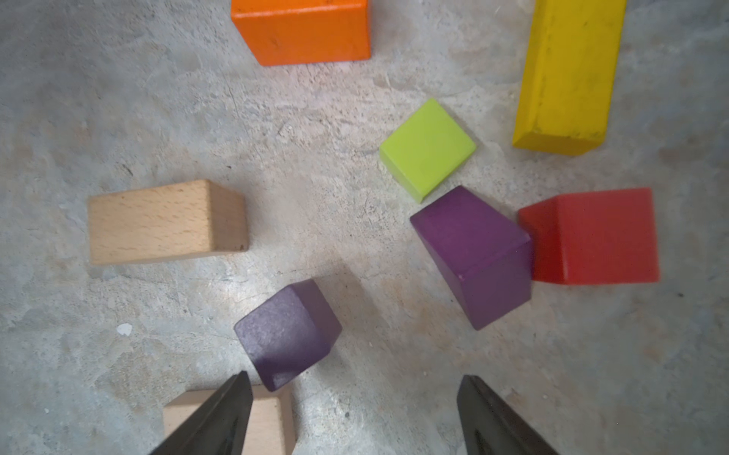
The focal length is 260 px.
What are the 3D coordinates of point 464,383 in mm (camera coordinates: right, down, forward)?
(39, 48, 90)

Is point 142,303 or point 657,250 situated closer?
point 657,250

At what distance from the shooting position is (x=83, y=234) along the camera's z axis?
14.9 cm

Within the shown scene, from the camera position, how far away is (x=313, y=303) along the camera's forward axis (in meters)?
0.111

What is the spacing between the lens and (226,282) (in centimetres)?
13.7

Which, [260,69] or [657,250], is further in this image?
[260,69]

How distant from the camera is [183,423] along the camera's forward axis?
0.225ft

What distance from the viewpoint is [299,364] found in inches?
3.91

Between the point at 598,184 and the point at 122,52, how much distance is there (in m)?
0.262

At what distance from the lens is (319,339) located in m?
0.099

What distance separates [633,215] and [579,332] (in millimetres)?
55

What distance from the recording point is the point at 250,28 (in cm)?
11.5

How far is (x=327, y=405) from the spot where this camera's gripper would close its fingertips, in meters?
0.044

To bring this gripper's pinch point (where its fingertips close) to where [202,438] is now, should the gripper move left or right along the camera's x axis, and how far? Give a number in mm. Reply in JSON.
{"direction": "left", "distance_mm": 39}

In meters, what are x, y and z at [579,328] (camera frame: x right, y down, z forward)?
(0.101, 0.038, 0.115)

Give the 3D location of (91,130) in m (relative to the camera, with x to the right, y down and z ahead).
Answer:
(-0.156, -0.059, 0.151)

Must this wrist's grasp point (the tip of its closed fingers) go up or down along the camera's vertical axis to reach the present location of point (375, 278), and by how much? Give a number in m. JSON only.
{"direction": "up", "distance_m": 0.032}

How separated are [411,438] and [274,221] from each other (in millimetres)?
120

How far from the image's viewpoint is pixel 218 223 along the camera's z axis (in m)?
0.113

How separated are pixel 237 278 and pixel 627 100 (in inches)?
8.01

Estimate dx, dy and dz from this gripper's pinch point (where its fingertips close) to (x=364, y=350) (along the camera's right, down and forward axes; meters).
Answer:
(0.004, 0.002, 0.031)

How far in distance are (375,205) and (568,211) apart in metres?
0.076

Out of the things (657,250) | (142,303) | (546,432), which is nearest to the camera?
(657,250)

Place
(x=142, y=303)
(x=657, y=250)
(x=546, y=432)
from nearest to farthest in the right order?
(x=657, y=250) → (x=546, y=432) → (x=142, y=303)

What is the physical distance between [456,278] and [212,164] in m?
0.135

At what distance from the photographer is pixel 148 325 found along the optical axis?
141 millimetres
